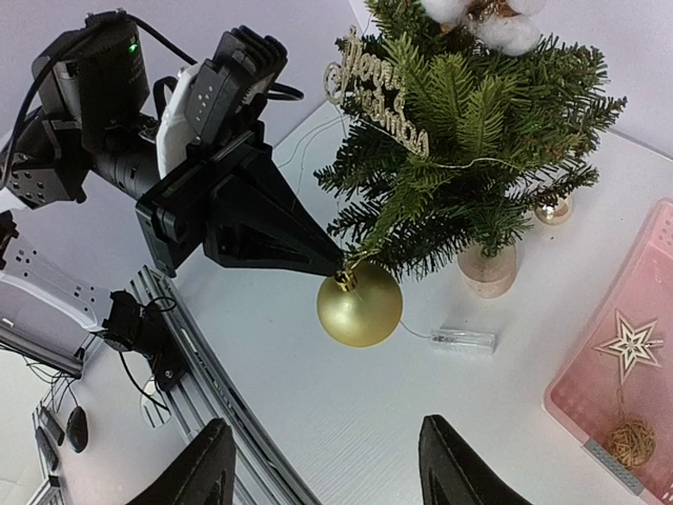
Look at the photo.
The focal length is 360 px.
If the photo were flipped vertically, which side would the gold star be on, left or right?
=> right
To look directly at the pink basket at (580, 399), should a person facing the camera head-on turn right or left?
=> left
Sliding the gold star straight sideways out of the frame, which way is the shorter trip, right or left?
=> right
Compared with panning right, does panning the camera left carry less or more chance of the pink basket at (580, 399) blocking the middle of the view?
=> less
